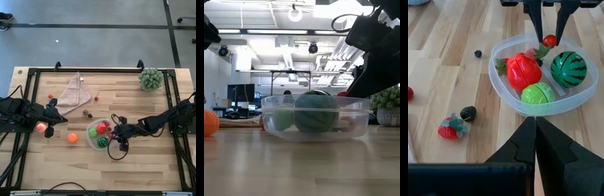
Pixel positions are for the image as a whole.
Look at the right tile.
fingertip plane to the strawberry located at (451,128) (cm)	14.3
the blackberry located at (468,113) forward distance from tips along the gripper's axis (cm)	16.9
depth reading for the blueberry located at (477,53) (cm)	39.4
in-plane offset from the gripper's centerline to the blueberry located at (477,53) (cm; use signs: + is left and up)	+10.4, +0.1
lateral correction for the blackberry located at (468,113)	left
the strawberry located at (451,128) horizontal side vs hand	left
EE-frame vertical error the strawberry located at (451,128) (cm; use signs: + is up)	-8.6
